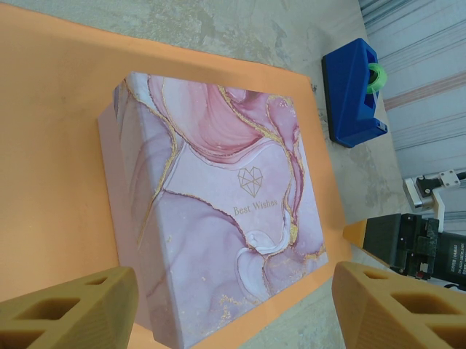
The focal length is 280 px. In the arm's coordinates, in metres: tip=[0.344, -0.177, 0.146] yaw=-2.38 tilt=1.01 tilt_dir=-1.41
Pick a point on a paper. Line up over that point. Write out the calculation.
Paper: at (59, 145)
Going straight down, the gripper lands at: (99, 270)
Gap right in the image ≈ -0.037 m
Gap up in the image ≈ 0.077 m
Image right, in the arm's axes = (cos(yaw), sin(yaw)) = (cos(-2.38), sin(-2.38)) = (-0.724, -0.690)
Image up, in the arm's axes = (-sin(yaw), cos(yaw)) = (0.690, -0.724)
Move = gap right × image right + gap up × image up = -0.037 × (-0.724, -0.690) + 0.077 × (0.690, -0.724) = (0.080, -0.030) m
Target = tip + move = (0.344, -0.177) + (0.080, -0.030) = (0.424, -0.207) m
Distance to move = √(0.080² + (-0.030)²) = 0.085 m
Already lined up (within 0.02 m)? 0.085 ≥ 0.02, so no
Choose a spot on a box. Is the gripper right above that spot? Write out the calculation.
Box: at (219, 197)
Going straight down, the gripper lands at: (99, 270)
Gap right in the image ≈ 0.044 m
Gap up in the image ≈ 0.044 m
Image right, in the arm's axes = (cos(yaw), sin(yaw)) = (cos(-2.38), sin(-2.38)) = (-0.724, -0.690)
Image up, in the arm's axes = (-sin(yaw), cos(yaw)) = (0.690, -0.724)
Move = gap right × image right + gap up × image up = 0.044 × (-0.724, -0.690) + 0.044 × (0.690, -0.724) = (-0.001, -0.062) m
Target = tip + move = (0.344, -0.177) + (-0.001, -0.062) = (0.343, -0.239) m
Distance to move = √((-0.001)² + (-0.062)²) = 0.062 m
Lined up (within 0.02 m)? 0.062 ≥ 0.02, so no
